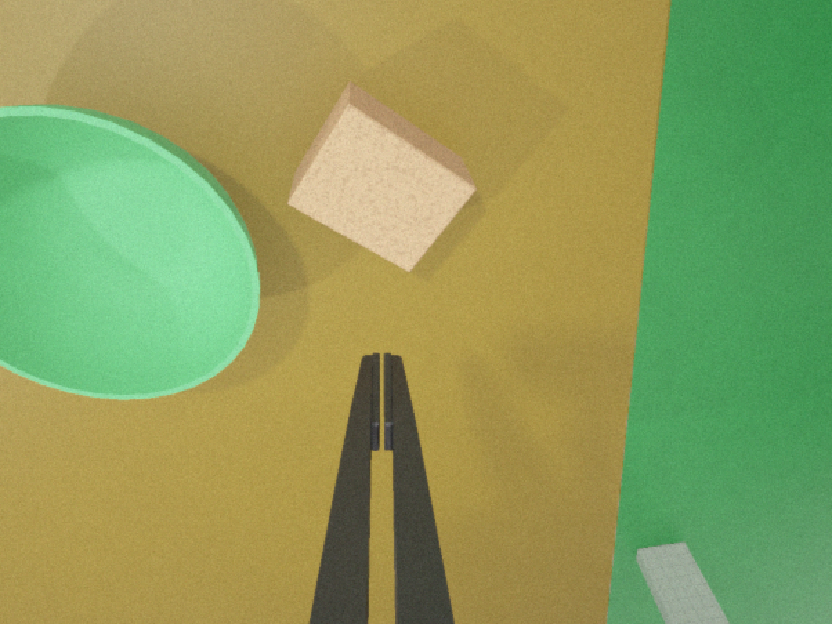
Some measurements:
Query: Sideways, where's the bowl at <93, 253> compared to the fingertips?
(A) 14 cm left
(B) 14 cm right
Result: A
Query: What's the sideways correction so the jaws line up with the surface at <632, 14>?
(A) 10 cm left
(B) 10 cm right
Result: B
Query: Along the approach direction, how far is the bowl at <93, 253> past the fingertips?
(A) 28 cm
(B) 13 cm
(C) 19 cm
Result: B
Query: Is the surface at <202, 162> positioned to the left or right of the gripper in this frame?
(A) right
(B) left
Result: B
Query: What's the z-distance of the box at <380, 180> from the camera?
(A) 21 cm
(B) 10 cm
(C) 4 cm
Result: A
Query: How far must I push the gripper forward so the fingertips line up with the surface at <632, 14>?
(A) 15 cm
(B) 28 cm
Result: A
